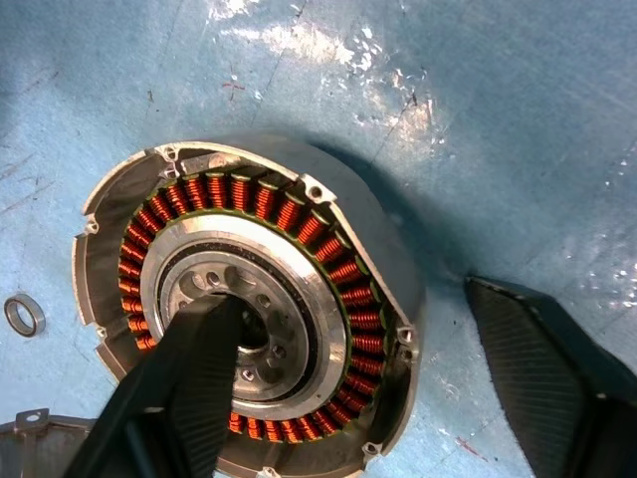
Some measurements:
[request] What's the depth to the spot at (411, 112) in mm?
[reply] about 95 mm
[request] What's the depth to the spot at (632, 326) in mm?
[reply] about 94 mm
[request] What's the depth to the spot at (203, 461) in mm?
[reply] about 75 mm
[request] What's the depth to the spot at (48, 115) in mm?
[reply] about 142 mm
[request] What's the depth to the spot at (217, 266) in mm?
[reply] about 96 mm
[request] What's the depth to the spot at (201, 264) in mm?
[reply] about 97 mm
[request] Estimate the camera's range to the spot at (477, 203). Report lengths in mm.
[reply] about 96 mm
